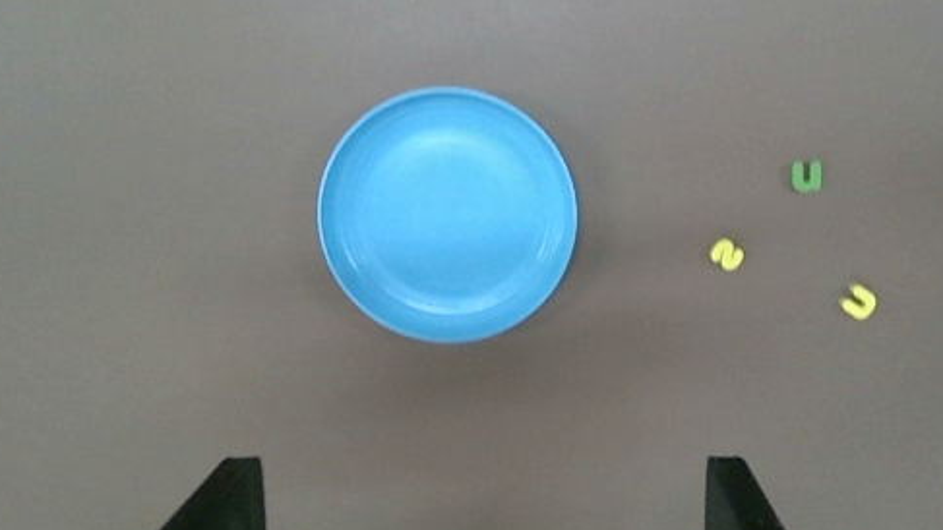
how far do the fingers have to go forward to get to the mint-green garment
Mint-green garment not found
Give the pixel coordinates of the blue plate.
(448,215)
